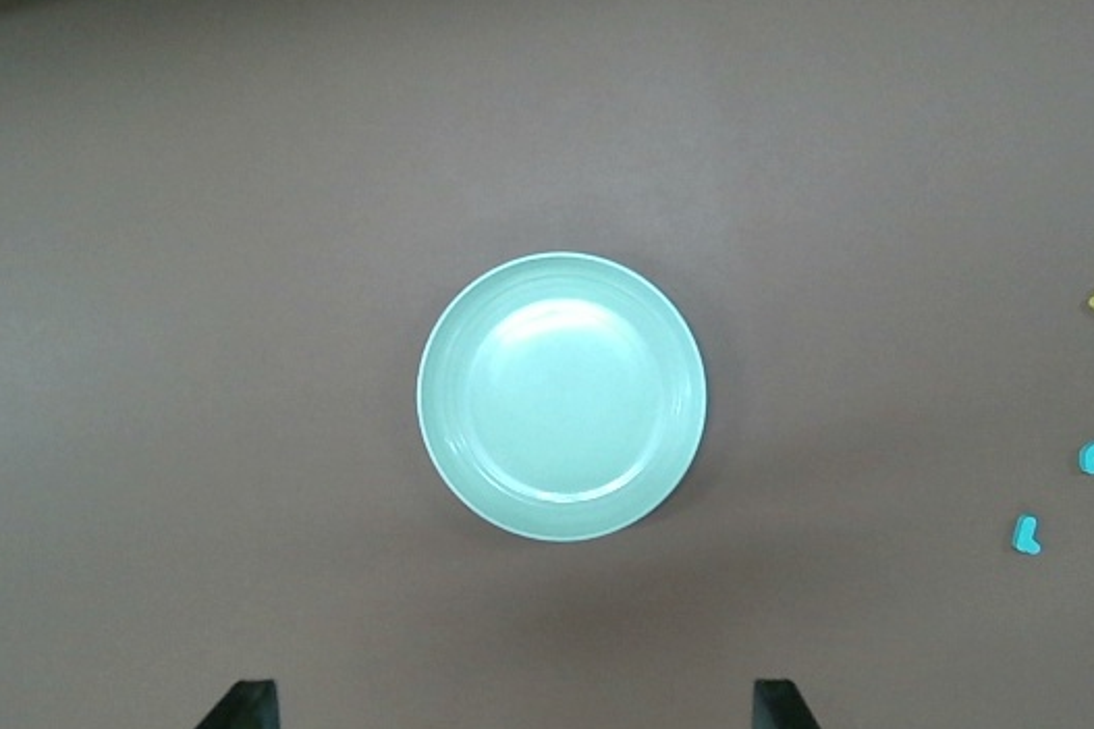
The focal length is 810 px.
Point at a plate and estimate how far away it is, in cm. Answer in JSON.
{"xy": [559, 393], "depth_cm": 56.8}
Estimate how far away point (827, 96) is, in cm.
54.5
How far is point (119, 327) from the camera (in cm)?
59.2
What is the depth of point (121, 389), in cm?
59.6
